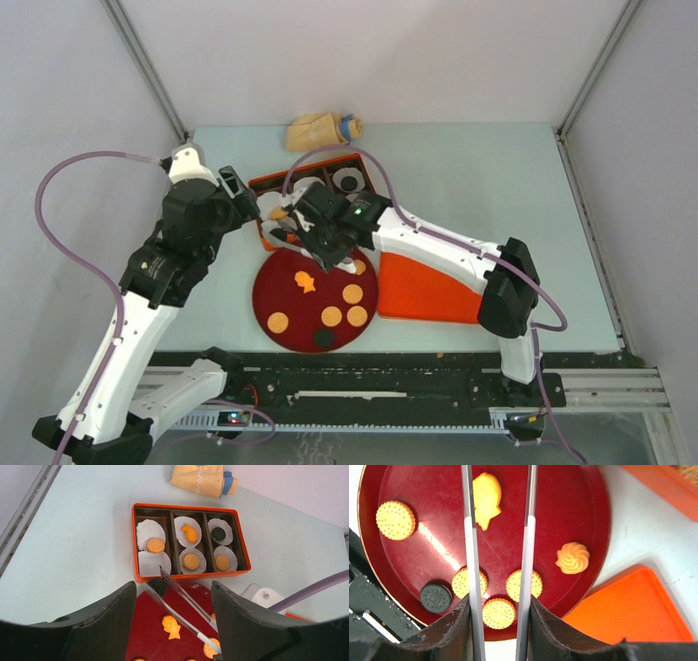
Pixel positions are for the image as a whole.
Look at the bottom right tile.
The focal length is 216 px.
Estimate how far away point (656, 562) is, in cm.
28.0
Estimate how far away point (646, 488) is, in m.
0.251
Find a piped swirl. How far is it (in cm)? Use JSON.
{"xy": [574, 557], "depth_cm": 26.6}
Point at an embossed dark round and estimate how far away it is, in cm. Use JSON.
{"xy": [435, 597], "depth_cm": 29.7}
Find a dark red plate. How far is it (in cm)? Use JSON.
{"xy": [424, 493], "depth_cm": 26.3}
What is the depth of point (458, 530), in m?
0.276
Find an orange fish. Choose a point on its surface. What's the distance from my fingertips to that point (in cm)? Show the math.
Where the fingertips would meet: at (500, 596), depth: about 14.9 cm
Orange fish: at (486, 500), depth: about 24.8 cm
Forward = object depth - fingertip depth = 24.8 - 14.9 = 9.9 cm
Right of the fingertips: about -1.7 cm
Down from the fingertips: about -10.0 cm
Straight-line distance = sqrt(forward^2 + right^2 + down^2) = sqrt(9.9^2 + (-1.7)^2 + (-10.0)^2) = 14.2 cm
